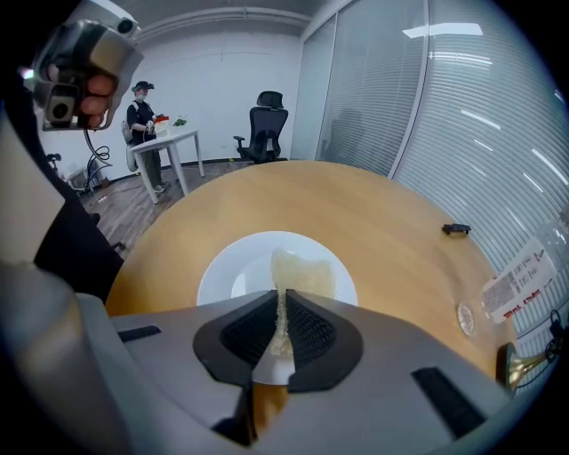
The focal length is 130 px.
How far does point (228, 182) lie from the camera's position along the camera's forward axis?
1.001 feet

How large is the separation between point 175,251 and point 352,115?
1.428 metres

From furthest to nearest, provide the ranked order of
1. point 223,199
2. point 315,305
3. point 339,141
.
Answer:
point 339,141
point 223,199
point 315,305

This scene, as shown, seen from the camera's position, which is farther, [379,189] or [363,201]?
[379,189]

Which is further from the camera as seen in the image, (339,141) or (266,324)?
(339,141)

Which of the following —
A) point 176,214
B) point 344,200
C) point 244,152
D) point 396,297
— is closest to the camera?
point 396,297

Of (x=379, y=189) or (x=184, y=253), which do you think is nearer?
(x=184, y=253)

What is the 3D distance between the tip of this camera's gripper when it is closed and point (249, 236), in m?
0.083

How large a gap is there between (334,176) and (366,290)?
0.368m

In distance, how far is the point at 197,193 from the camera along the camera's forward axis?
10.20 inches

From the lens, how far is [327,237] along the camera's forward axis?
0.648ft

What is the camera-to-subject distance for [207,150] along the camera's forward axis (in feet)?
7.223

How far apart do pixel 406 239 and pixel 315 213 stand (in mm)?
195

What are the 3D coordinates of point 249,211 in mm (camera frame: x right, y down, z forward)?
(-61, -24, 226)

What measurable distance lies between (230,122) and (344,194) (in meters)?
2.689

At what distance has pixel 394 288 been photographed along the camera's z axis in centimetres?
13.8

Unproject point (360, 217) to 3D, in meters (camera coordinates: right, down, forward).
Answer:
(0.152, -0.017, 0.248)

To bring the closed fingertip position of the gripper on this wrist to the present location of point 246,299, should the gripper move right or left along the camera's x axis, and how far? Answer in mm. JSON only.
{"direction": "left", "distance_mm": 21}

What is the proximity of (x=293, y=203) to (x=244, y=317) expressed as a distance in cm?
22.0

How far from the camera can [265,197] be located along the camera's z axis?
0.266 meters

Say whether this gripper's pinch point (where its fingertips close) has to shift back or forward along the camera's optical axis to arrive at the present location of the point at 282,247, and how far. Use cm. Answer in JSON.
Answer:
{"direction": "forward", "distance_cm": 5.8}

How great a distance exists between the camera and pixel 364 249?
18.5 centimetres

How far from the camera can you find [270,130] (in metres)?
1.484

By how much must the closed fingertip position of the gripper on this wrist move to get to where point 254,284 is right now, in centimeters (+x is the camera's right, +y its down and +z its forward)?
(-2.5, 0.9, 2.7)

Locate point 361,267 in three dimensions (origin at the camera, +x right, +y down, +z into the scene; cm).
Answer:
(10.2, 5.5, 16.1)

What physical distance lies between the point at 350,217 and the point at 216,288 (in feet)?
0.808

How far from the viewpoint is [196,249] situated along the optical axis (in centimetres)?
15.8
